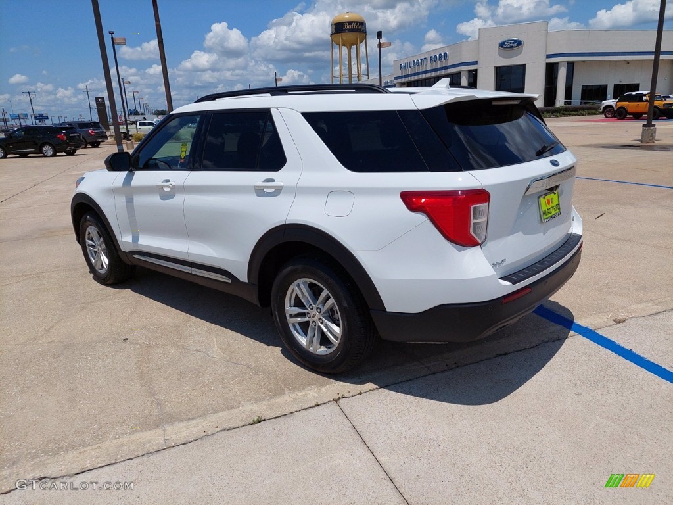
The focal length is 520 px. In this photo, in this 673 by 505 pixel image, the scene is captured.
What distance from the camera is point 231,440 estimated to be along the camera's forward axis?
9.23 feet

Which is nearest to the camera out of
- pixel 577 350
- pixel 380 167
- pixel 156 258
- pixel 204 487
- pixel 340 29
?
pixel 204 487

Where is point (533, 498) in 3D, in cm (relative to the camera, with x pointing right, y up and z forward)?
(87, -109, 232)

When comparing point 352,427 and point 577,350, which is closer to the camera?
point 352,427

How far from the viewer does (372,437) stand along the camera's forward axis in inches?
110

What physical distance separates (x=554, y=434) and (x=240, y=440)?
1668mm

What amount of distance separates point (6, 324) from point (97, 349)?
119 cm

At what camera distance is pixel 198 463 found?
264cm

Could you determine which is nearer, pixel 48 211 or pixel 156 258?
pixel 156 258

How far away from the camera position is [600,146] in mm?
17766

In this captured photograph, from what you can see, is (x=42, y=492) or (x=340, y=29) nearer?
(x=42, y=492)

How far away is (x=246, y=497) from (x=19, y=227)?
26.7 feet

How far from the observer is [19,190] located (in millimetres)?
13805

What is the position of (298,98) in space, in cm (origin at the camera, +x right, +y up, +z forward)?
(-25, 101, 341)

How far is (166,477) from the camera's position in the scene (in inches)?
101

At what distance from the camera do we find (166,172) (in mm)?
4234

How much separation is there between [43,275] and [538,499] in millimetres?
5547

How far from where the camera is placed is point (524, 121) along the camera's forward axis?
3.41 metres

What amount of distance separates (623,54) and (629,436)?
57.2 m

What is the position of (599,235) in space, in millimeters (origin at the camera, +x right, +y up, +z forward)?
(3277, 217, 6500)

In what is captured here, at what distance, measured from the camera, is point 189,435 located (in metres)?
2.88

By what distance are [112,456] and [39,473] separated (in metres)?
0.34

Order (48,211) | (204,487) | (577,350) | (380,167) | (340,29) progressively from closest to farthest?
(204,487) → (380,167) → (577,350) → (48,211) → (340,29)
